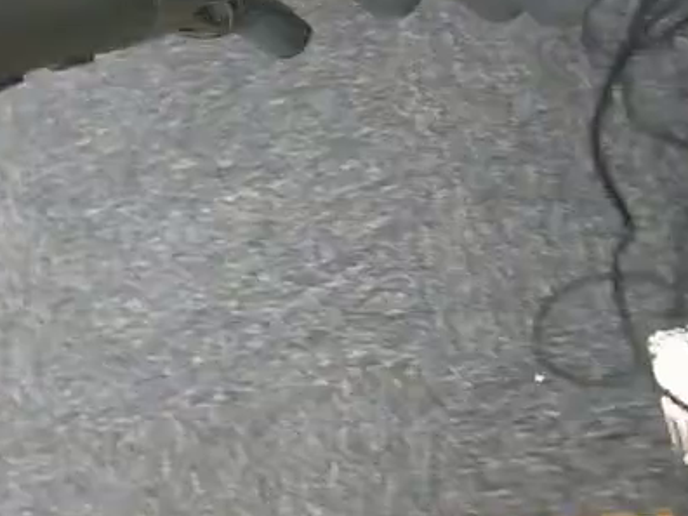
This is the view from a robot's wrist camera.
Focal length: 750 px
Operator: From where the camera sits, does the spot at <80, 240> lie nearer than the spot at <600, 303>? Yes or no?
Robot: no
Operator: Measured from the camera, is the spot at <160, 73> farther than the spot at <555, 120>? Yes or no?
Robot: yes
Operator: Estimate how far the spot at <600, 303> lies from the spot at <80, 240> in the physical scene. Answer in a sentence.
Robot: The distance separating the spot at <80, 240> and the spot at <600, 303> is roughly 61.7 centimetres.
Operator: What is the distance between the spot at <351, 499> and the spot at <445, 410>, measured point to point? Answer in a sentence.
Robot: Between the spot at <351, 499> and the spot at <445, 410>, the distance is 12.6 centimetres.
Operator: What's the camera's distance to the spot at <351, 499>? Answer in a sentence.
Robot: The picture puts the spot at <351, 499> at a depth of 71.5 centimetres.
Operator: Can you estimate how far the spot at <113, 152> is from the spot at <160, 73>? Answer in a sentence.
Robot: The straight-line distance between the spot at <160, 73> and the spot at <113, 152> is 11.2 centimetres.
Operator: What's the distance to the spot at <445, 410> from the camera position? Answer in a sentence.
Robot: In camera coordinates, the spot at <445, 410> has a depth of 69.2 centimetres.
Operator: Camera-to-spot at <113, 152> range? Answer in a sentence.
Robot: In camera coordinates, the spot at <113, 152> has a depth of 94.0 centimetres.
